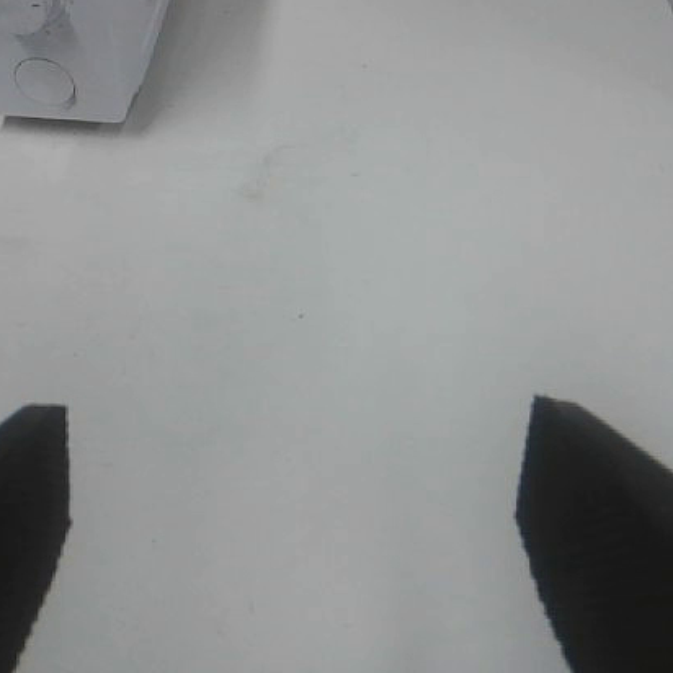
Is the breadth of the round button at <43, 80> smaller than 6 cm? Answer yes or no.
yes
